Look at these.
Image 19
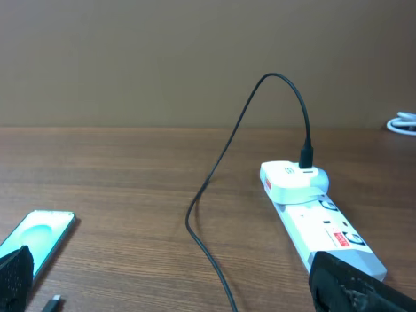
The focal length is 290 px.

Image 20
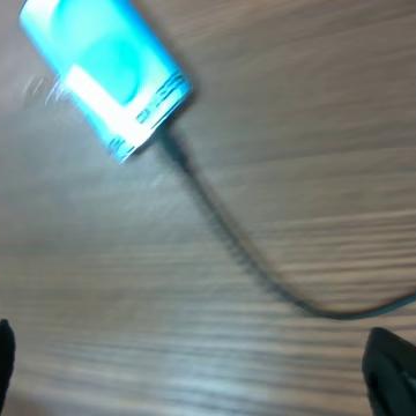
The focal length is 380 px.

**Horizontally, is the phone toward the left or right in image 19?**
left

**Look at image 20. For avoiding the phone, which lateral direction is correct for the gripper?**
right

